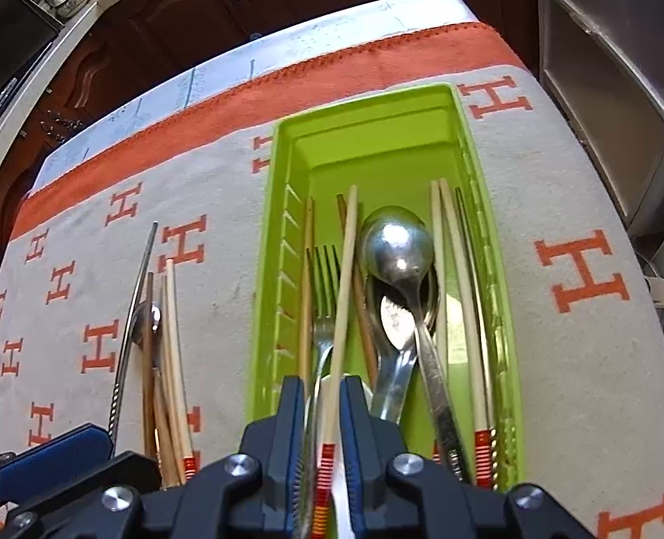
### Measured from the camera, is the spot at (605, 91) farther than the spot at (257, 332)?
yes

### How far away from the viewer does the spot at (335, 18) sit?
~39 centimeters

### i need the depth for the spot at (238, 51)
~43 centimeters

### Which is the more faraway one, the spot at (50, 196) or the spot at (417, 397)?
the spot at (50, 196)

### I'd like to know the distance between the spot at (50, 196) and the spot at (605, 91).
~103 centimeters

